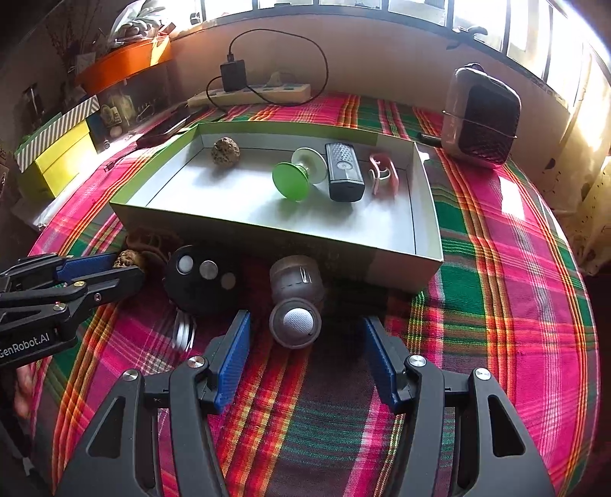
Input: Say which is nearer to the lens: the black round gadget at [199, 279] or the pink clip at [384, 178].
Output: The black round gadget
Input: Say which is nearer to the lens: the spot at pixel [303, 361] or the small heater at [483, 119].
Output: The spot at pixel [303, 361]
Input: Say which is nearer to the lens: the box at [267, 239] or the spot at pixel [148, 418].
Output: The spot at pixel [148, 418]
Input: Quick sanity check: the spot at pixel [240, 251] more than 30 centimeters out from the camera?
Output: No
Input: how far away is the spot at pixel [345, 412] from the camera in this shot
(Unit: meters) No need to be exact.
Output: 0.10 meters
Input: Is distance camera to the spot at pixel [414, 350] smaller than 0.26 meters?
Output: Yes
